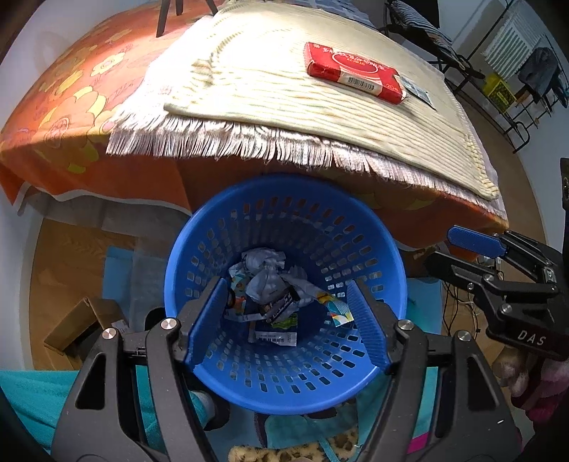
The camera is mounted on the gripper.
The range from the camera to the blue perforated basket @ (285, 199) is twenty-six centimetres.
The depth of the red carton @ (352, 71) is twenty-one centimetres.
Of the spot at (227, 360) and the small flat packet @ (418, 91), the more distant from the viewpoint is the small flat packet @ (418, 91).
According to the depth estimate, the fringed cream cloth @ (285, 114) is nineteen centimetres from the camera.
